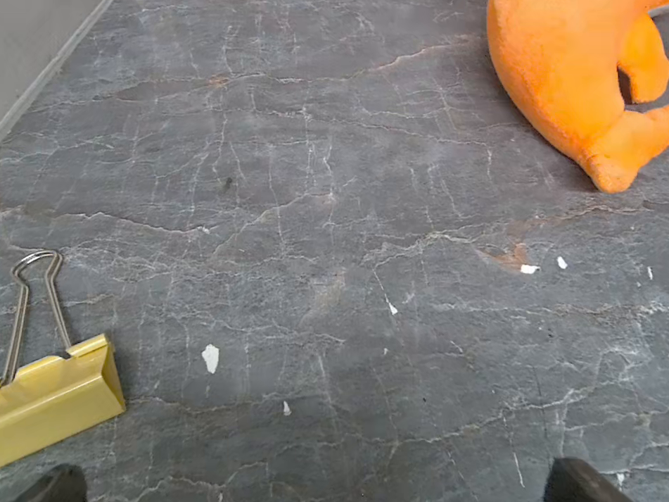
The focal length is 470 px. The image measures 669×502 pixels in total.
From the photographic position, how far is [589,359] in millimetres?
176

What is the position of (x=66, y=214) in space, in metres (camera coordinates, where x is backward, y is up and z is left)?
(-0.218, 0.016, 0.127)

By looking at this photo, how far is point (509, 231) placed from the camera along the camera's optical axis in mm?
207

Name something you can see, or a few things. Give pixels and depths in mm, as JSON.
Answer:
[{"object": "yellow binder clip", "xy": [39, 407], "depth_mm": 151}, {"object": "table", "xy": [373, 194], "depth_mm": 221}]

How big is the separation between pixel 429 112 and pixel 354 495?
0.585ft

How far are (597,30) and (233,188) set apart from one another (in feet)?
0.585

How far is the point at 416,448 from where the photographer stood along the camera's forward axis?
0.523 ft

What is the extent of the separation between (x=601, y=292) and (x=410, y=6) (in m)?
0.211

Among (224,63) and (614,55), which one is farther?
(224,63)

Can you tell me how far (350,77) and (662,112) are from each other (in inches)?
6.00

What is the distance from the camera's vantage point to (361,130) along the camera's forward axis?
9.62 inches

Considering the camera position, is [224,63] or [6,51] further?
[6,51]

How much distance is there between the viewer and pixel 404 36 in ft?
0.952

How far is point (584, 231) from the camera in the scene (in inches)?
8.15

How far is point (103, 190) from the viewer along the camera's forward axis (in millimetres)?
226

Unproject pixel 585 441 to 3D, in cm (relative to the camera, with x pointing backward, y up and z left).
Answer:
(-16.1, -5.8, -8.2)

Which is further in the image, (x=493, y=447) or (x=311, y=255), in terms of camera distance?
(x=311, y=255)

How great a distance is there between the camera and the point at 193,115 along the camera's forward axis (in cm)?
25.5
